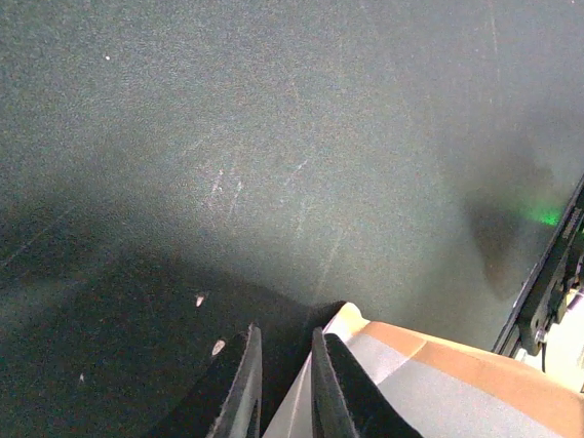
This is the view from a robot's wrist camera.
Prompt: Guess how far the spot at pixel x=424, y=90 is from the lens. Use centimeters.
Response: About 15.2cm from the camera.

Prompt: I'd like the distance from the camera to the spot at pixel x=186, y=325. Use centimeters.
Response: 10.4cm or so.

Prompt: How far does the spot at pixel x=109, y=42 lie from the point of view of this shot in centimeters?
Response: 7.5cm from the camera.

Prompt: What's the range from the camera to the spot at pixel x=142, y=168 in centimeters?
Response: About 8.6cm from the camera.

Prompt: Compute the depth of the spot at pixel x=318, y=278 in camera coordinates. Use centimeters.
Response: 13.7cm.

Prompt: What's the distance from my viewpoint to the spot at pixel x=335, y=121 in centimeters?
Response: The spot at pixel x=335, y=121 sits about 12.3cm away.

Prompt: Checking: how far is the spot at pixel x=260, y=125 from my camera right now in centimeters?
Response: I'd say 10.5cm.

Prompt: The spot at pixel x=186, y=325 and the spot at pixel x=424, y=90: distance in centimeters?
Response: The distance is about 11.9cm.

